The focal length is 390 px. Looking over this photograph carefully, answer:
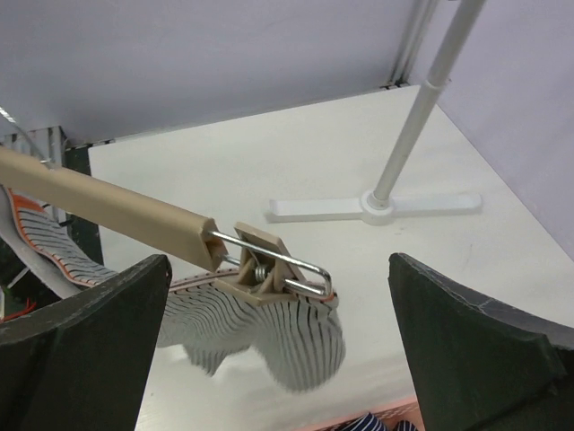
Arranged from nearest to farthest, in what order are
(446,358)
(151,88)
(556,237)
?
1. (446,358)
2. (556,237)
3. (151,88)

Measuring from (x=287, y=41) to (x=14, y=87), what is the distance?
0.477 metres

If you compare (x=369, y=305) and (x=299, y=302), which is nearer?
(x=299, y=302)

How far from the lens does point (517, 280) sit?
60.1 cm

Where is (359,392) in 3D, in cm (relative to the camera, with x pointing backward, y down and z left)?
(-48.7, 22.3, -9.1)

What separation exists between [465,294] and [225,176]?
595mm

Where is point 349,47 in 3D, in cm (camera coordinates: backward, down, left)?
(-80.2, -34.8, -12.9)

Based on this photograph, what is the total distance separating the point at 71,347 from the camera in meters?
0.080

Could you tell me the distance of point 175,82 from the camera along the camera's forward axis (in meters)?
0.721

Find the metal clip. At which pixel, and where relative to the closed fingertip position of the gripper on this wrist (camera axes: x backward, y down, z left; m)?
[262,274], offset (-0.008, 0.007, 0.006)

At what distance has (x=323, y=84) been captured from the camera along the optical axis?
856 millimetres

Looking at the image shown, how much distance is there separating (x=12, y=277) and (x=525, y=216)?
77.0cm

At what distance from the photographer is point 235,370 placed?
49.0 centimetres

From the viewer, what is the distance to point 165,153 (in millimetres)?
686

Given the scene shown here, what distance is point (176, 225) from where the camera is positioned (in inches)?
6.24

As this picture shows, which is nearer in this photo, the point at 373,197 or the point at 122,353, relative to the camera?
the point at 122,353

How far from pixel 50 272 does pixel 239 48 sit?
23.13 inches

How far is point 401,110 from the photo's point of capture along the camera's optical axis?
2.652 ft
